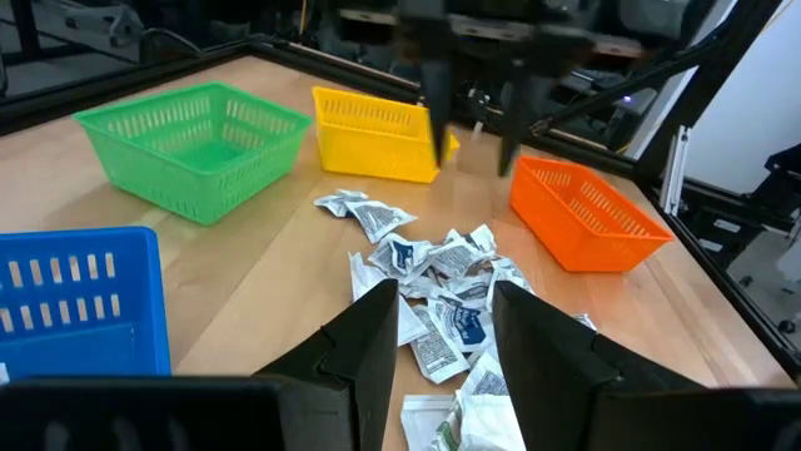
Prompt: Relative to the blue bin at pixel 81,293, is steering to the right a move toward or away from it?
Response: away from

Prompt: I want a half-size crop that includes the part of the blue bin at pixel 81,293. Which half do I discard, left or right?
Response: right

